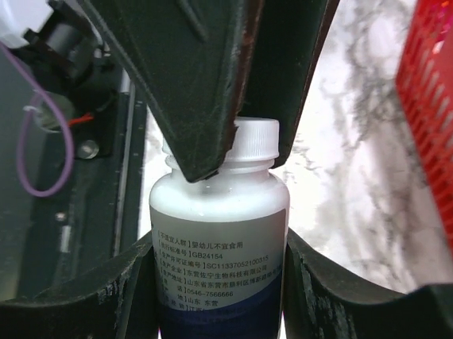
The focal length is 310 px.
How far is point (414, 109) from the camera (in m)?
0.362
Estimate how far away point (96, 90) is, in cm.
43.8
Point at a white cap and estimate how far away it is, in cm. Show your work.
Pixel: (257, 134)
Edges: (251, 117), (251, 160)
Apparent size = 160 - 117 = 43 px
Actual size ≈ 1.3 cm
Distance from the camera = focal length * actual size / apparent size = 310 * 1.3 / 43 = 9.4 cm
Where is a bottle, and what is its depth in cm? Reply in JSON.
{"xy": [220, 226], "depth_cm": 9.3}
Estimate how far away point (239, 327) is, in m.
0.105
